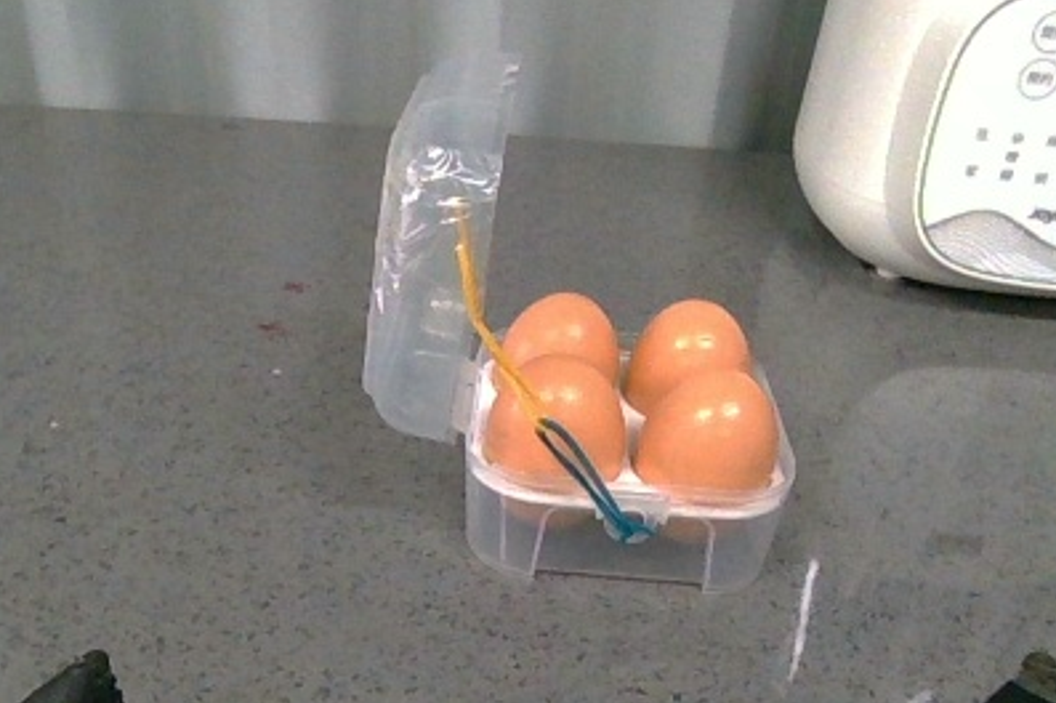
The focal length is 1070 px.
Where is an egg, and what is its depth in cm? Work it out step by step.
Location: (692, 339)
Endpoints: (627, 372), (740, 325)
Apparent size = sqrt((740 - 627)^2 + (372 - 325)^2) = 122 px
Physical size: about 4.0 cm
Depth = focal length * physical size / apparent size = 1070 * 4.0 / 122 = 35.1 cm
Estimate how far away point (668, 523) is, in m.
0.31
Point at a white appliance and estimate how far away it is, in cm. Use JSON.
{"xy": [1054, 99], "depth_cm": 45.2}
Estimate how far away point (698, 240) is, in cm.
58.6
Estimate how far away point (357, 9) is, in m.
0.72
